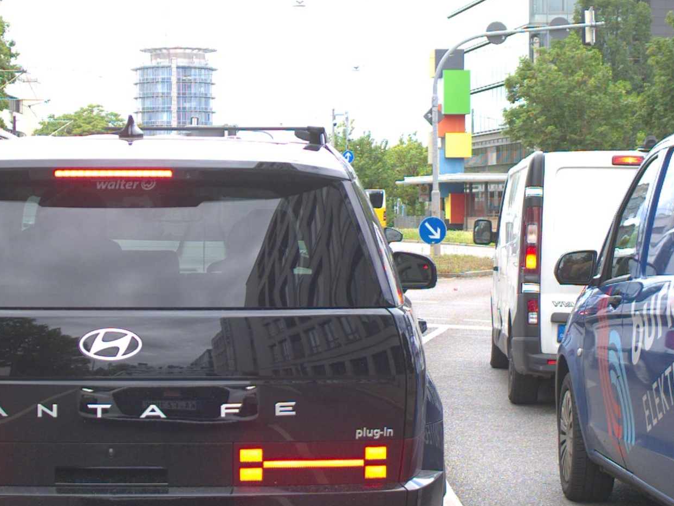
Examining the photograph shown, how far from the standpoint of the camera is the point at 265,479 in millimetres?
4970

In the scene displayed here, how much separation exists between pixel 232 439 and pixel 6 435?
0.60 m

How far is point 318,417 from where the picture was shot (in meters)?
4.92

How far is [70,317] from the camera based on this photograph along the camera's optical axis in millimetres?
4981

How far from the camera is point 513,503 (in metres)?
9.52

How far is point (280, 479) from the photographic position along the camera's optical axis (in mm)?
4992

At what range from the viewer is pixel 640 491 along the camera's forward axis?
342 inches

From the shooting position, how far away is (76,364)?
4.71 meters

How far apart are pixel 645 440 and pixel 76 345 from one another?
12.2ft

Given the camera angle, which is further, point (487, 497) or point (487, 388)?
point (487, 388)

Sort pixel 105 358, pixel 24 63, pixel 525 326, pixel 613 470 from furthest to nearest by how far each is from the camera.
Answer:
1. pixel 24 63
2. pixel 525 326
3. pixel 613 470
4. pixel 105 358

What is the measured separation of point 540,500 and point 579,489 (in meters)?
0.28

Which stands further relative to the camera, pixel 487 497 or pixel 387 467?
pixel 487 497

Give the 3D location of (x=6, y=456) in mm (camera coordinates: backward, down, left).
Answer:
(-4927, 539, 881)

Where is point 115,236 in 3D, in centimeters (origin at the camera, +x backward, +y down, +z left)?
(-734, -7, 88)

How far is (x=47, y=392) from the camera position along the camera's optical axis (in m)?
4.88

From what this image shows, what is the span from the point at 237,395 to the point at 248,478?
22 cm

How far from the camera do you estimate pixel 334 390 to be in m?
4.95

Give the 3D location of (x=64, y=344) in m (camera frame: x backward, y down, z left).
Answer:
(-4.83, 0.24, 0.71)

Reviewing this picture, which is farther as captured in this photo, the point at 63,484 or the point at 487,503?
the point at 487,503

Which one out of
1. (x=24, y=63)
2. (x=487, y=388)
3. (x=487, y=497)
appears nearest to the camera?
(x=487, y=497)

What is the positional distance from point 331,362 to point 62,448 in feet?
2.44

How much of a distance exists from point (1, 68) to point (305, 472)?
71494mm
